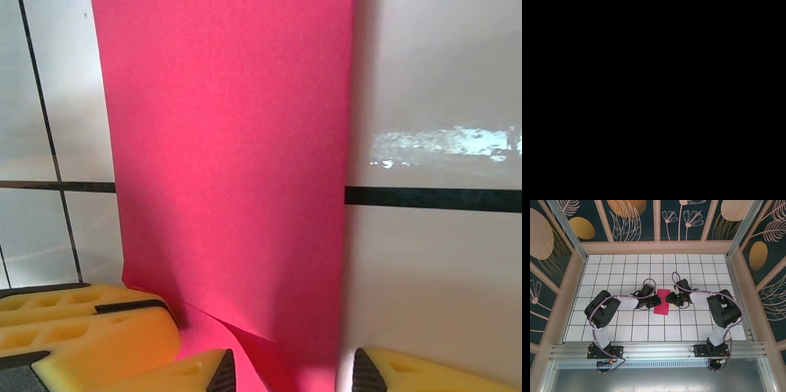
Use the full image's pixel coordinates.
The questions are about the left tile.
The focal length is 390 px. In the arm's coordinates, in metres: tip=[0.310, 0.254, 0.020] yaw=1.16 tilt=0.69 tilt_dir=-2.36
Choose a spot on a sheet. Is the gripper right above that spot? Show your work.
Sheet: at (230, 161)
Where the gripper would land: (314, 352)
Gap right in the image: about -0.024 m
Gap up in the image: about 0.047 m
Image right, in the arm's axes = (cos(yaw), sin(yaw)) = (cos(1.16), sin(1.16)) = (0.399, 0.917)
Image up, in the arm's axes = (-sin(yaw), cos(yaw)) = (-0.917, 0.399)
Move = gap right * image right + gap up * image up = -0.024 * (0.399, 0.917) + 0.047 * (-0.917, 0.399) = (-0.053, -0.003) m
Target = tip + move = (0.310, 0.254) + (-0.053, -0.003) = (0.257, 0.251) m
Distance to move = sqrt((-0.053)^2 + (-0.003)^2) = 0.053 m
Lined up (within 0.02 m)? 0.053 >= 0.02, so no
